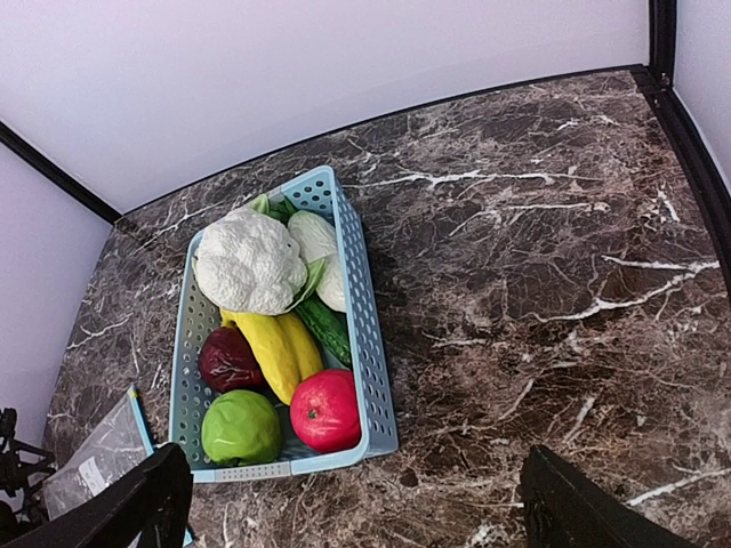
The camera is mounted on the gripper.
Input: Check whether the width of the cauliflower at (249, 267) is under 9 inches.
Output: yes
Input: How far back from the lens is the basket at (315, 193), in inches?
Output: Around 16.7 inches.
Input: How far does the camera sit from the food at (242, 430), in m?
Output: The depth is 0.307 meters.
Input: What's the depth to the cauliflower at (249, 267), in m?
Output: 0.334 meters or so.
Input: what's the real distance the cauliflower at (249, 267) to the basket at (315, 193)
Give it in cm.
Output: It comes to 13.3 centimeters.
